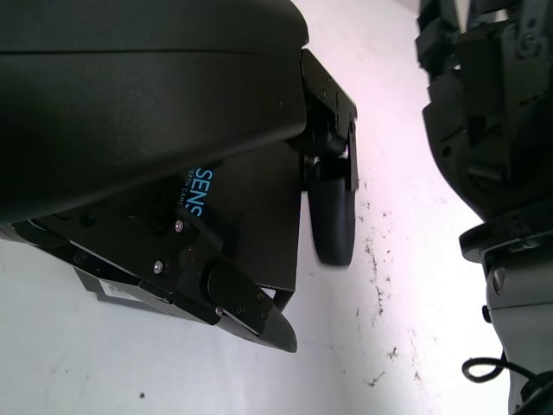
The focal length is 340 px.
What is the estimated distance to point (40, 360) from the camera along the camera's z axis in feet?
0.497

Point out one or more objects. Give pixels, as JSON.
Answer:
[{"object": "lettered lid", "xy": [251, 217]}]

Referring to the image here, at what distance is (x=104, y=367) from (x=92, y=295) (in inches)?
1.38

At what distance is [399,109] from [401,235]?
0.463 ft

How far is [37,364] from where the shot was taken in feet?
0.493

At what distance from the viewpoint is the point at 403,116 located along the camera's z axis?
0.346m

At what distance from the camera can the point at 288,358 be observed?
202 millimetres

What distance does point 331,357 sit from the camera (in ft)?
0.708

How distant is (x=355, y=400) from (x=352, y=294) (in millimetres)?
67

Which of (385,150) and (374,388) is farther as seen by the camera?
(385,150)

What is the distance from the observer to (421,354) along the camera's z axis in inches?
9.76

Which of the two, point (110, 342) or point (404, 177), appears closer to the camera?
point (110, 342)

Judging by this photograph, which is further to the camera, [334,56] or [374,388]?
[334,56]

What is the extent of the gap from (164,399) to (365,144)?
0.245m

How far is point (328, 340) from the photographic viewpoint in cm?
21.9

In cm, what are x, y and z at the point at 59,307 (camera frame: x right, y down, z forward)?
(-10.5, 5.0, 16.2)

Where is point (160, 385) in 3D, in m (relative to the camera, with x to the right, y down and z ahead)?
(-0.058, 0.090, 0.167)

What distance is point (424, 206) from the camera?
1.018ft
